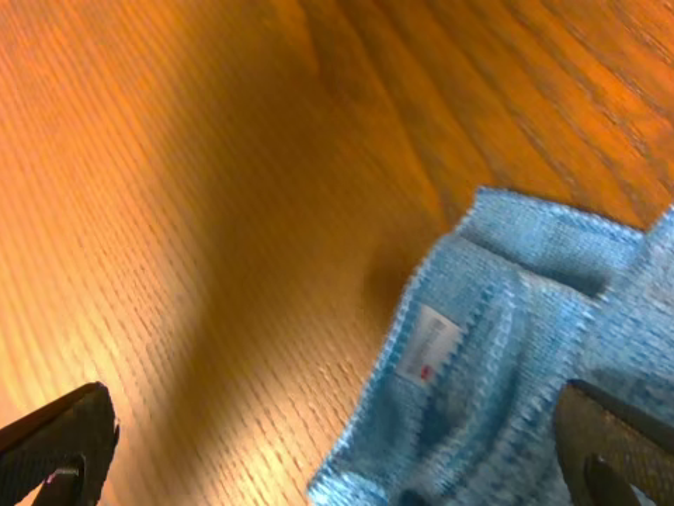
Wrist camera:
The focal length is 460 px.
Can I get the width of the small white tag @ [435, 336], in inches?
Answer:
Looks like 0.5 inches.
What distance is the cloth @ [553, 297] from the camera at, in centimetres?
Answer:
Roughly 13.3 centimetres.
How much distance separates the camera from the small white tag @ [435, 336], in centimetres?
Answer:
Around 14.2 centimetres.
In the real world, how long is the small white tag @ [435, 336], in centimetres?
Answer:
Around 2.2 centimetres long.
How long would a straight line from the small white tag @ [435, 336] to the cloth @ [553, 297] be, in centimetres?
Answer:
Somewhere around 3.6 centimetres.
